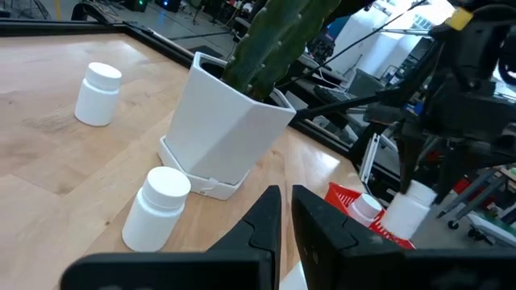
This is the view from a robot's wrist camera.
Which side of the white-capped bottle near (x=158, y=205), right or left as the camera sees it, would you poke so that it slides closer to the green cactus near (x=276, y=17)? left
Suppose each object is pasted where the other one was. Is the green cactus now to the right or left of the round cap near (x=165, y=188)? left
